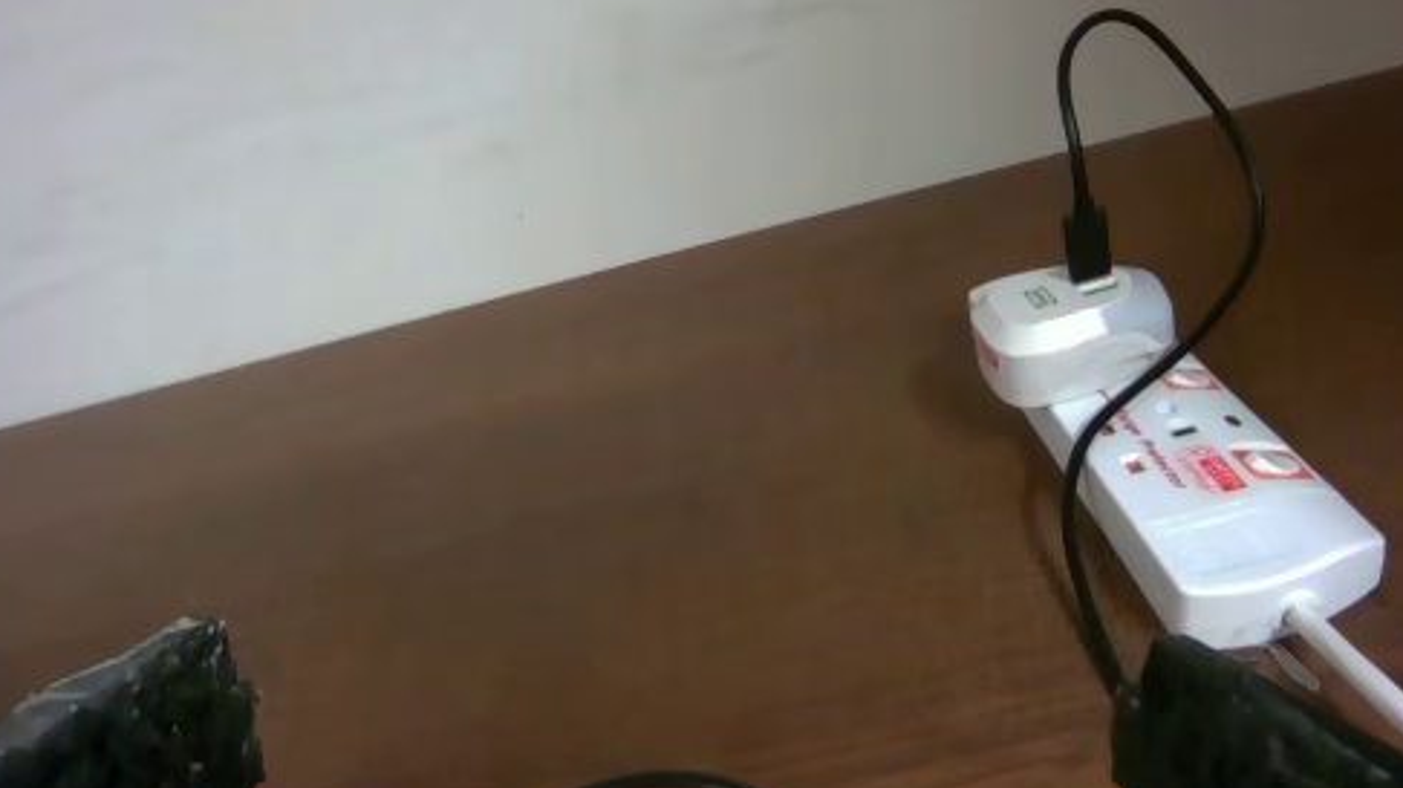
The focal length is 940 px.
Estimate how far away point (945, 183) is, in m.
0.625
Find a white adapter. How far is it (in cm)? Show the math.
Location: (1069, 342)
Endpoints: (979, 349), (1169, 311)
Span in pixels = √((1169 − 979)² + (349 − 311)²) = 194 px
True span ≈ 7.0 cm
Depth = focal length × true span / span in pixels = 940 × 7.0 / 194 = 33.9 cm
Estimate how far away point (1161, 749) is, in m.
0.088
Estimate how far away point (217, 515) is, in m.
0.484
